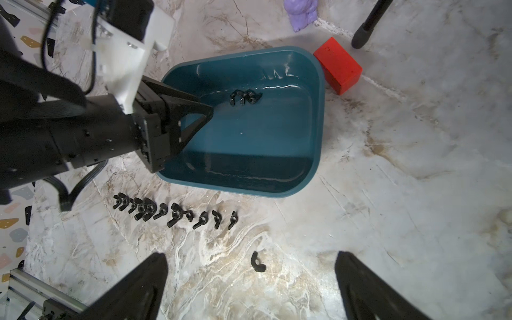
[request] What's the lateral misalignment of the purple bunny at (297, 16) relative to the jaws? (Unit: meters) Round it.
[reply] right by 0.06
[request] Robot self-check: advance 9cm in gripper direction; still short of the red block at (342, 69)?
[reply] yep
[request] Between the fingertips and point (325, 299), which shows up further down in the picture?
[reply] point (325, 299)
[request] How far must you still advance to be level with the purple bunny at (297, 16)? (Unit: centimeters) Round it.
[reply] 24
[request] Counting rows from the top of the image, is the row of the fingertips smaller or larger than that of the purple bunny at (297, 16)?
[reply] larger
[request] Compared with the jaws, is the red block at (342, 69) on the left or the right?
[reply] right
